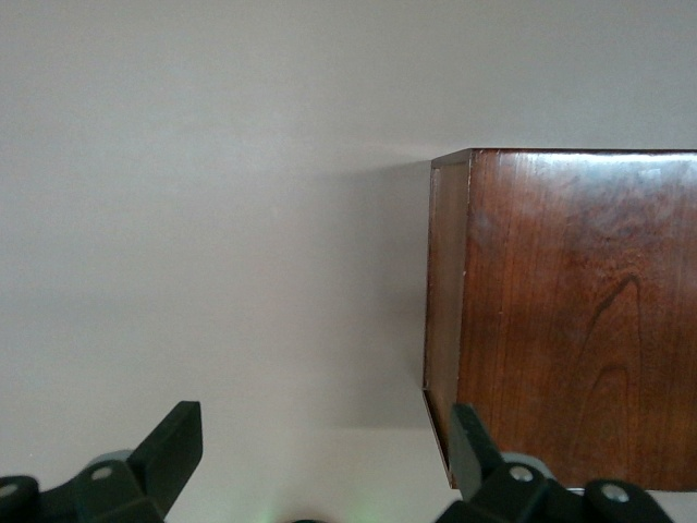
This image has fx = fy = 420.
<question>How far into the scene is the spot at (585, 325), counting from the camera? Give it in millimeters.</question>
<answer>404 millimeters</answer>
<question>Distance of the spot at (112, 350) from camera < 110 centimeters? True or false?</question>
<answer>True</answer>
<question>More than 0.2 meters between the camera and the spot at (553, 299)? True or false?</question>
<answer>True</answer>
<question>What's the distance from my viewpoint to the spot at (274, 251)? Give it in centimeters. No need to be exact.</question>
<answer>61 centimeters</answer>
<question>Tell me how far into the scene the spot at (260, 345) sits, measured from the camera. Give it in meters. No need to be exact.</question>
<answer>0.64 meters</answer>
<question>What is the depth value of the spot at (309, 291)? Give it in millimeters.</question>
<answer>620 millimeters</answer>
